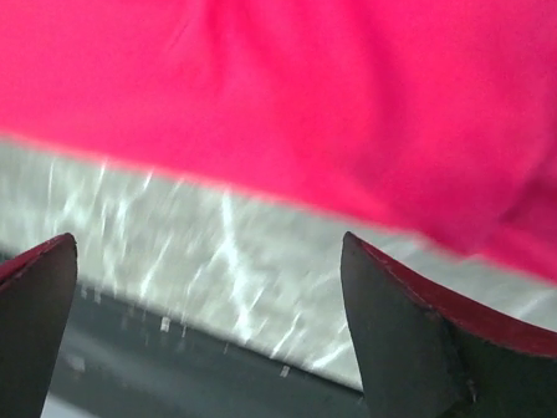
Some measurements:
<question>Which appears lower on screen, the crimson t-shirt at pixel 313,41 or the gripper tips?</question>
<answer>The gripper tips</answer>
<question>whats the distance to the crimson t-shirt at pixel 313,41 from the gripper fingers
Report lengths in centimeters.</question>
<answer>Around 10.4 centimeters</answer>
